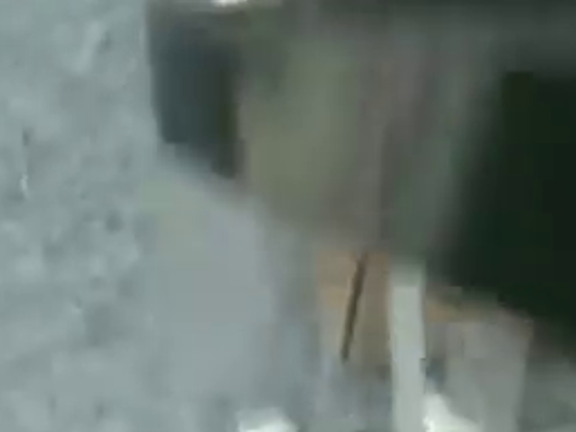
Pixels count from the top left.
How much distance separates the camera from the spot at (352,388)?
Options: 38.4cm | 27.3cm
27.3cm
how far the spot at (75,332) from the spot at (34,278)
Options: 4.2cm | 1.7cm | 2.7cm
2.7cm
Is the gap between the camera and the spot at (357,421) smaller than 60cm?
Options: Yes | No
Yes
